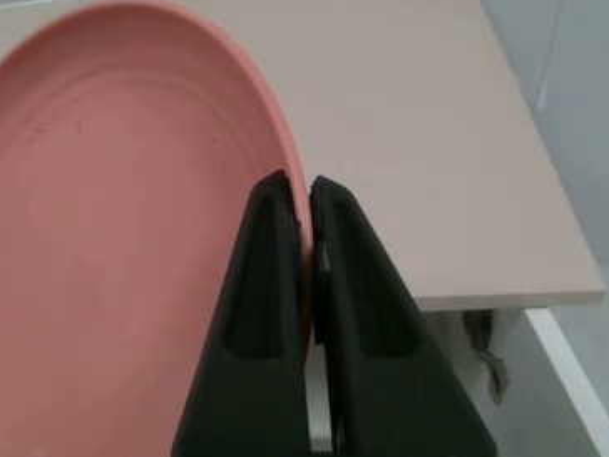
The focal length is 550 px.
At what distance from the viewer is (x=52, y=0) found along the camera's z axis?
31.55 inches

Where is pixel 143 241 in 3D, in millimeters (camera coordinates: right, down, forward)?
(-47, 4, 155)

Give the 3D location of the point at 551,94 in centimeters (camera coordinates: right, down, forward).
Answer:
(41.9, -22.9, 95.8)

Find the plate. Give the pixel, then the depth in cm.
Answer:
(84, 241), 16.5 cm

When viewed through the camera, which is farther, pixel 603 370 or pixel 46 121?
pixel 603 370

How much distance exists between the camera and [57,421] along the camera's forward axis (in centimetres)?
15.9

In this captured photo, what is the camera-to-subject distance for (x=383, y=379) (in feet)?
0.250

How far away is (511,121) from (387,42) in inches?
7.14

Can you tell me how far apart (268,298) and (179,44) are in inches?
3.46

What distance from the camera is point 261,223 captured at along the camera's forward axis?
101 millimetres

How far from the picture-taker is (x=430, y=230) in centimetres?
43.5

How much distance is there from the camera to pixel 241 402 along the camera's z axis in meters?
0.071

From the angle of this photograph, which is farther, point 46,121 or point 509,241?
point 509,241

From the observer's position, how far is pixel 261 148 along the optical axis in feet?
0.423

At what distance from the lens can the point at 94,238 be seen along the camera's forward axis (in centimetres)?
16.4

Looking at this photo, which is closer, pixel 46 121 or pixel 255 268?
pixel 255 268

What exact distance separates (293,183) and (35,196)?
108mm

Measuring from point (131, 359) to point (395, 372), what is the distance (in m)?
0.098
